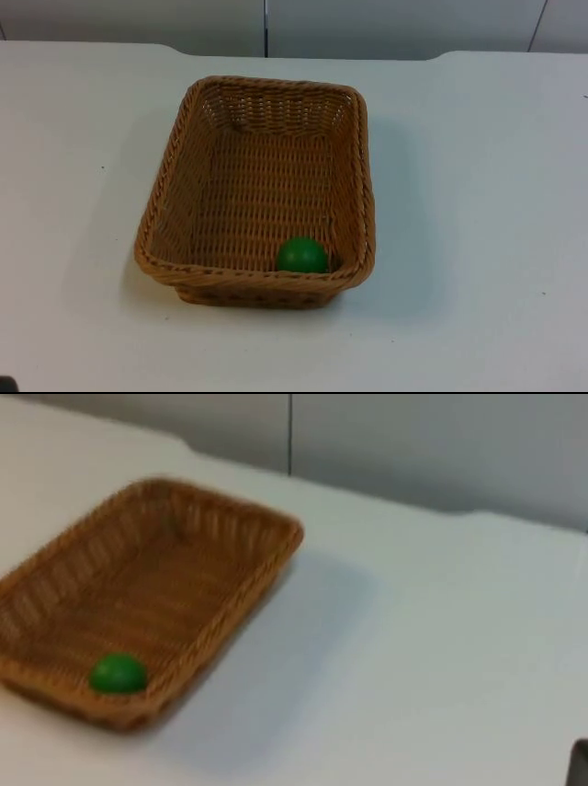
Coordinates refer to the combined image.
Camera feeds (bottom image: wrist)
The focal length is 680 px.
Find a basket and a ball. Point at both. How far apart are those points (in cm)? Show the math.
Basket: pixel (156, 572), depth ≈ 69.5 cm
Ball: pixel (117, 671), depth ≈ 54.0 cm
Gap in the image plane ≈ 8.7 cm
Depth gap = 69.5 - 54.0 = 15.5 cm
Distance = √(gap in the image plane² + depth gap²) = √(8.7² + 15.5²) = 17.8 cm
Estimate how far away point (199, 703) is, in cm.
58.2
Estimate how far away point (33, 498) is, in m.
0.782
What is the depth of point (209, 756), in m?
0.541
